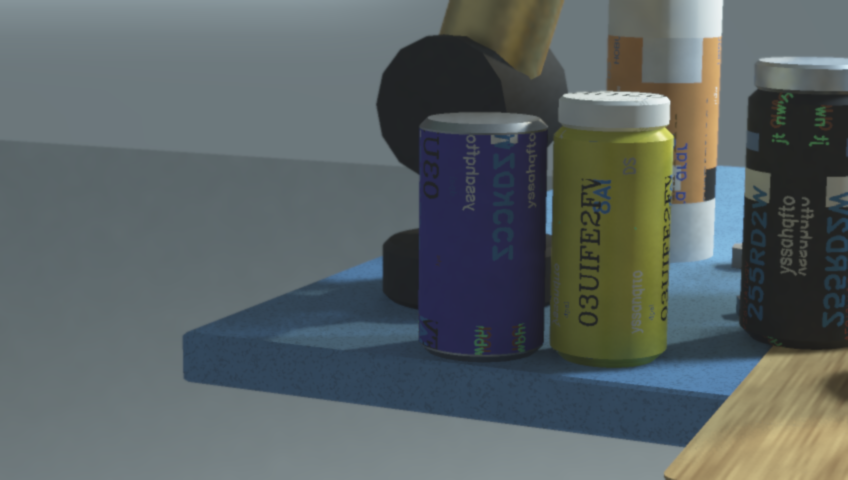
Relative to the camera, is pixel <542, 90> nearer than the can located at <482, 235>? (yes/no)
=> No
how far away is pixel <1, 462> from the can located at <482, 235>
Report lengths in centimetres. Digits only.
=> 193.3
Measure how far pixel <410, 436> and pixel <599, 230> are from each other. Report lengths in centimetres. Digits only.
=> 195.8
